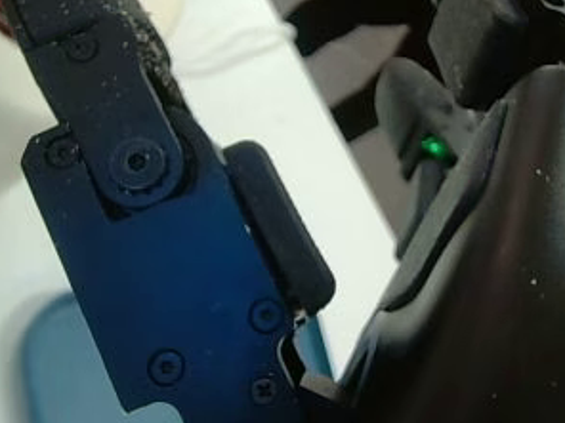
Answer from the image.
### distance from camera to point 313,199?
About 53 cm.

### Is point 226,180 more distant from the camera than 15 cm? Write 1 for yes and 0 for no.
0

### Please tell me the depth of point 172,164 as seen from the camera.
7 cm or so.

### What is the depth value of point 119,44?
The camera is 8 cm from point 119,44.

